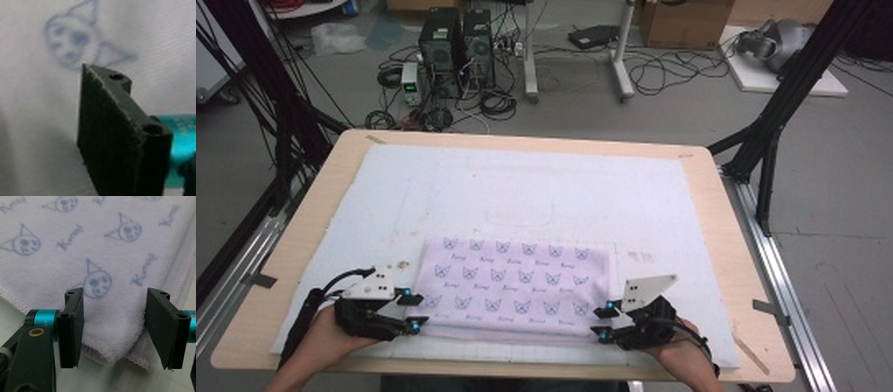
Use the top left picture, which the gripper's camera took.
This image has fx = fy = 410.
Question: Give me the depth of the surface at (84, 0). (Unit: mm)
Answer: 152 millimetres

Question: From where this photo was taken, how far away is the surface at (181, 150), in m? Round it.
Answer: 0.08 metres

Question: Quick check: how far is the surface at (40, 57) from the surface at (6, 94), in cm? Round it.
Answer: 2 centimetres

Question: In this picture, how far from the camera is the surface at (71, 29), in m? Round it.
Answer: 0.14 metres

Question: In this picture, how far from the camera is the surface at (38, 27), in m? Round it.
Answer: 0.14 metres

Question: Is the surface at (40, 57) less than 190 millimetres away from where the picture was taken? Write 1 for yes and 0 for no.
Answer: 1

